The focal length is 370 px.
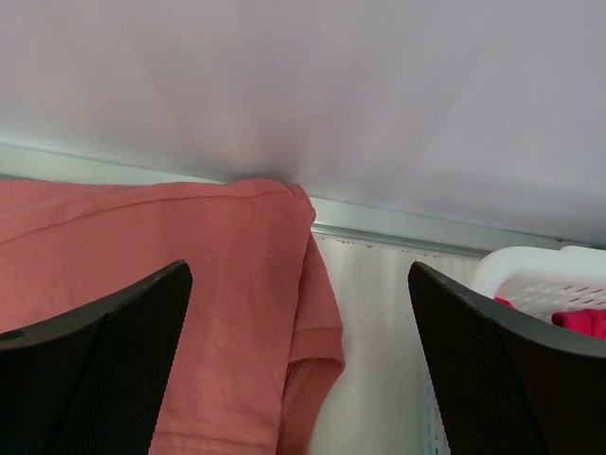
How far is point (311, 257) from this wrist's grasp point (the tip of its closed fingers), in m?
0.11

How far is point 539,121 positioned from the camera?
0.598ft

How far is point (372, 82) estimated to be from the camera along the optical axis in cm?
16.6

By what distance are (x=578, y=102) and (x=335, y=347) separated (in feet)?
0.60

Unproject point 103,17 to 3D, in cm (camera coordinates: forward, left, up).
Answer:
(14.3, 7.8, 8.2)

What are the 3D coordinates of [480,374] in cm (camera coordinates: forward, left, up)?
(9.3, -4.4, -3.7)

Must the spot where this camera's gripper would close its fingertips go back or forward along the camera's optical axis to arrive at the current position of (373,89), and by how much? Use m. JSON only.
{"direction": "forward", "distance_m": 0.021}

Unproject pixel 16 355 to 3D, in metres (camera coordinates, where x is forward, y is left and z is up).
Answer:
(0.063, 0.049, -0.022)

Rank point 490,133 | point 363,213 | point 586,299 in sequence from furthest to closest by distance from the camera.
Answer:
point 363,213 > point 586,299 > point 490,133

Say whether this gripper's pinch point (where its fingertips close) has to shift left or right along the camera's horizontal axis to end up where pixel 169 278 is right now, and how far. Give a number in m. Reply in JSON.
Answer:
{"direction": "left", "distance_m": 0.045}

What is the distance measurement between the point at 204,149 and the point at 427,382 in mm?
209

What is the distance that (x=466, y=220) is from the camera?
30.9 cm

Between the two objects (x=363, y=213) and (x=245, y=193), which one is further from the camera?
(x=363, y=213)

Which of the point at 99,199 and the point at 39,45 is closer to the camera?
the point at 39,45

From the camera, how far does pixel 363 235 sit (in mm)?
284

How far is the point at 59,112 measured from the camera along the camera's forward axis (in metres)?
0.21

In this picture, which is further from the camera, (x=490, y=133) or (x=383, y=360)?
(x=383, y=360)

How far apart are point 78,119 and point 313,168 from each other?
0.14 meters

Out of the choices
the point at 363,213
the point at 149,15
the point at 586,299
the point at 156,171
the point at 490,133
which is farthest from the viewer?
the point at 363,213

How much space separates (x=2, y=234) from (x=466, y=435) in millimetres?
261

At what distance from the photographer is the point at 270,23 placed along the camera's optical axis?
140 mm

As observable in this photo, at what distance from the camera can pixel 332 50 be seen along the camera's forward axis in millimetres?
150

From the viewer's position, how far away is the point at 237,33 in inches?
5.73

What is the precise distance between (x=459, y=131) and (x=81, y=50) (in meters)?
0.18

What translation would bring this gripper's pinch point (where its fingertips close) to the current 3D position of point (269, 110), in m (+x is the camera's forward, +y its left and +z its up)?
(0.041, 0.015, 0.078)

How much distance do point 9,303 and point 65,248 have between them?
4.1 cm

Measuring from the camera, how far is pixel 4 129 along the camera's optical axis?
0.751 ft
